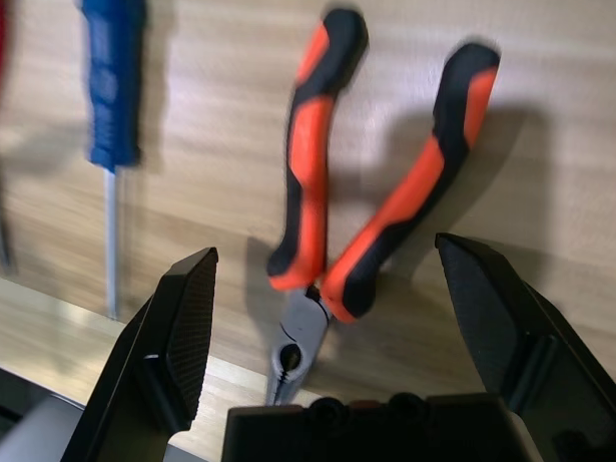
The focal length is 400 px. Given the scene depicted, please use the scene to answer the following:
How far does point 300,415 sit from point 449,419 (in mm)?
24

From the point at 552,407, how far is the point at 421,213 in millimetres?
66

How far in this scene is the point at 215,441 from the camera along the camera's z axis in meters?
0.184

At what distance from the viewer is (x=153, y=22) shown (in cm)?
15.5

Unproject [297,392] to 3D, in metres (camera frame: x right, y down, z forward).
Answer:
(-0.004, 0.068, 0.166)

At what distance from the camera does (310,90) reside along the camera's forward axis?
0.131 meters

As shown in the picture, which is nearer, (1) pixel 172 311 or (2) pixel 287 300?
(1) pixel 172 311

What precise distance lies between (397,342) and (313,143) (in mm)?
81

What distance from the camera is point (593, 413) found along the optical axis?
0.220ft

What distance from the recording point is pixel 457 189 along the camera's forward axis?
0.134 meters

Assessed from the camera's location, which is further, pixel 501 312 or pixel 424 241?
pixel 424 241

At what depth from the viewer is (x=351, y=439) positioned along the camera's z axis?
0.061 meters

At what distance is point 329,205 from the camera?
0.146m

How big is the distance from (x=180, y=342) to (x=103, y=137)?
0.106 m

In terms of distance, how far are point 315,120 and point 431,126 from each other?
3.9 cm

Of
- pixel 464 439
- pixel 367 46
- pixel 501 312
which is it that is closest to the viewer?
pixel 464 439

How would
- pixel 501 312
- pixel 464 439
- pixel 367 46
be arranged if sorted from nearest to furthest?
pixel 464 439
pixel 501 312
pixel 367 46

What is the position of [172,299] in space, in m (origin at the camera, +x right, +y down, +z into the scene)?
(-0.033, 0.016, 0.095)

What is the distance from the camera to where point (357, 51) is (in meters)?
0.129

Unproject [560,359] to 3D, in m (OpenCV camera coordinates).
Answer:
(0.049, 0.025, 0.076)

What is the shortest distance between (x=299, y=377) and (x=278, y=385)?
11 mm

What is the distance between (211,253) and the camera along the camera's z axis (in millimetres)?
125

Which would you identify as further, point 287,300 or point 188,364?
point 287,300
